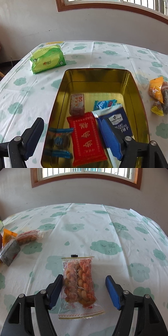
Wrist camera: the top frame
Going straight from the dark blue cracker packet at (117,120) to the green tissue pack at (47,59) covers 29.7 cm.
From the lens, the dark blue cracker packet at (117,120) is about 15.2 cm away.
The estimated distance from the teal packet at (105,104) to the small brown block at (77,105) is 5.6 cm.
